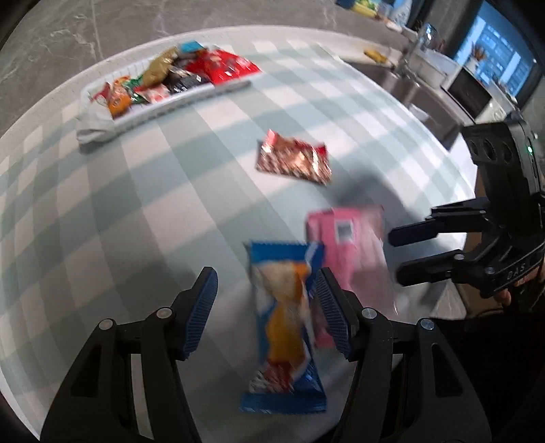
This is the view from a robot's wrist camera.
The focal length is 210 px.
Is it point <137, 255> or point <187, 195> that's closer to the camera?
point <137, 255>
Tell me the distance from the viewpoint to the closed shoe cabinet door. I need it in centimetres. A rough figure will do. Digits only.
No closed shoe cabinet door in this image.
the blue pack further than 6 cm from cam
Yes.
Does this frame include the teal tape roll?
No.
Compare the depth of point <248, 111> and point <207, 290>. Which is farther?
point <248, 111>
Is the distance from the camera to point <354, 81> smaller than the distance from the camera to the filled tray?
No.
